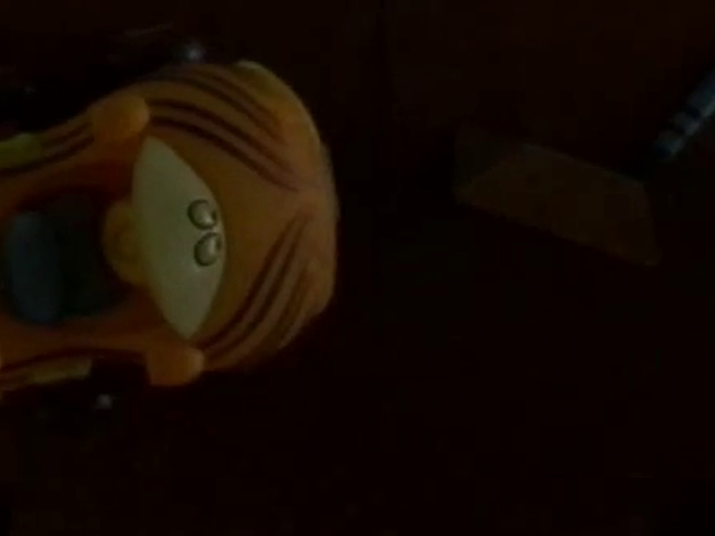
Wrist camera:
1. I want to know how far the spot at pixel [102, 199] is from the camera. Tell me briefly.
Its depth is about 286 millimeters.
2. I want to know how far the spot at pixel [218, 493] is from the camera. Tell me briefly.
Its depth is about 361 millimeters.
3. I want to know how far the spot at pixel [142, 150] is from the camera. Tell me briefly.
Its depth is about 280 millimeters.
4. I want to know how far the spot at pixel [278, 283] is from the camera. Tell me briefly.
Its depth is about 299 millimeters.
